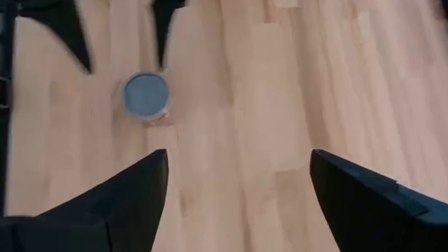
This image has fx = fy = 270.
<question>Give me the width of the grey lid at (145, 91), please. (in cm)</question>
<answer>5.9 cm.</answer>
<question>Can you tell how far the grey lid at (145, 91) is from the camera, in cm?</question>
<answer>36.6 cm.</answer>
